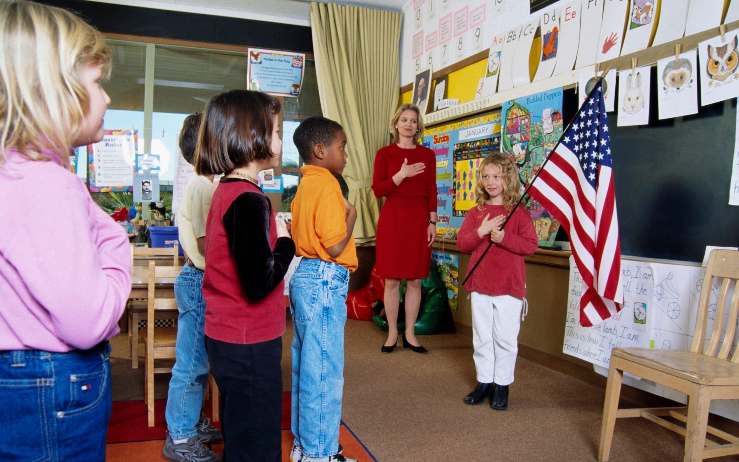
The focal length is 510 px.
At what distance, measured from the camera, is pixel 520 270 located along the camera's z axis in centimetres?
247

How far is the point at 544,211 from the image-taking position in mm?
3158

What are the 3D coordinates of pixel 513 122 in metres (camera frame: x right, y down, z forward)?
(0.95, -0.72, 3.41)

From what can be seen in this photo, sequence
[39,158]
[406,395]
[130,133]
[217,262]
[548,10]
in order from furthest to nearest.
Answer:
1. [130,133]
2. [548,10]
3. [406,395]
4. [217,262]
5. [39,158]

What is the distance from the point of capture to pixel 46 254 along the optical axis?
694 mm

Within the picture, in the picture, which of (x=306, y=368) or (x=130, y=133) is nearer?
(x=306, y=368)

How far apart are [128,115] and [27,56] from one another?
4.62 meters

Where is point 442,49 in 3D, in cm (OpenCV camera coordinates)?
(63, -156, 443)

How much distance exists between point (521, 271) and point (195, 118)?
1617 mm

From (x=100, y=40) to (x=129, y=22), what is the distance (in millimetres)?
4652

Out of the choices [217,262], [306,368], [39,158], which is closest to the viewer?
[39,158]

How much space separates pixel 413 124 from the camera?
3.48 m

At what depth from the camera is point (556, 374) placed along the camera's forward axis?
304 cm

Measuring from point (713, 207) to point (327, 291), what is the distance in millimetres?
1755

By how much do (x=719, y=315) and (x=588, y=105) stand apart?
3.17ft

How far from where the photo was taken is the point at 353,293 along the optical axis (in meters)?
4.75

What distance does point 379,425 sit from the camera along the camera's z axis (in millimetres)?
2275

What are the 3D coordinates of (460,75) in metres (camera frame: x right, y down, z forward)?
(0.73, -1.25, 4.15)

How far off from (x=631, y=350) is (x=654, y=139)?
3.80ft

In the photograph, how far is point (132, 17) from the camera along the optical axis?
187 inches

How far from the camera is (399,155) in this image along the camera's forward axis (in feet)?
11.7

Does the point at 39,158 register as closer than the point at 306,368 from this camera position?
Yes

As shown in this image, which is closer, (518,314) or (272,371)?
(272,371)
